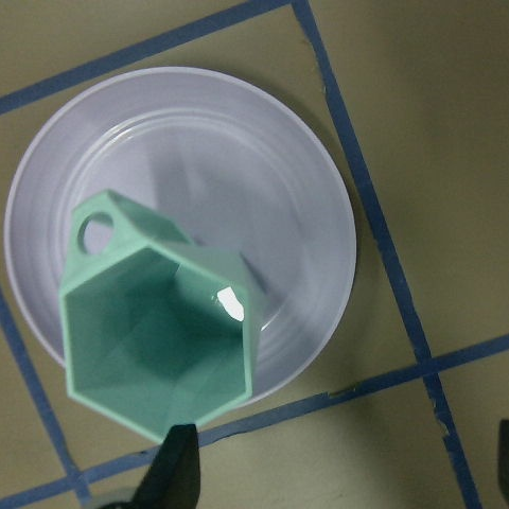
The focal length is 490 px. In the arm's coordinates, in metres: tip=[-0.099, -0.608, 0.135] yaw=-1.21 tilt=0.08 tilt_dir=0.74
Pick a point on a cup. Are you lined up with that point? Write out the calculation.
Cup: pixel (156, 329)
Spot straight below the gripper: (336, 338)
Offset right in the image: about -0.103 m
Offset up in the image: about 0.013 m
Image right, in the arm's axes = (cos(yaw), sin(yaw)) = (cos(-1.21), sin(-1.21)) = (0.353, -0.936)
Image up, in the arm's axes = (-sin(yaw), cos(yaw)) = (0.936, 0.353)
Move = offset right * image right + offset up * image up = -0.103 * (0.353, -0.936) + 0.013 * (0.936, 0.353) = (-0.024, 0.101) m
Goal = tip + move = (-0.099, -0.608) + (-0.024, 0.101) = (-0.123, -0.507) m
Distance to move = sqrt((-0.024)^2 + 0.101^2) = 0.104 m
Lined up (within 0.02 m)? 0.104 >= 0.02, so no
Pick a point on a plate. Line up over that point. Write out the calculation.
Plate: pixel (283, 180)
Spot straight below the gripper: (336, 338)
Offset right in the image: about -0.028 m
Offset up in the image: about 0.097 m
Image right, in the arm's axes = (cos(yaw), sin(yaw)) = (cos(-1.21), sin(-1.21)) = (0.353, -0.936)
Image up, in the arm's axes = (-sin(yaw), cos(yaw)) = (0.936, 0.353)
Move = offset right * image right + offset up * image up = -0.028 * (0.353, -0.936) + 0.097 * (0.936, 0.353) = (0.081, 0.060) m
Goal = tip + move = (-0.099, -0.608) + (0.081, 0.060) = (-0.018, -0.548) m
Distance to move = sqrt(0.081^2 + 0.060^2) = 0.101 m
Lined up to begin with (within 0.02 m)? 0.101 >= 0.02, so no
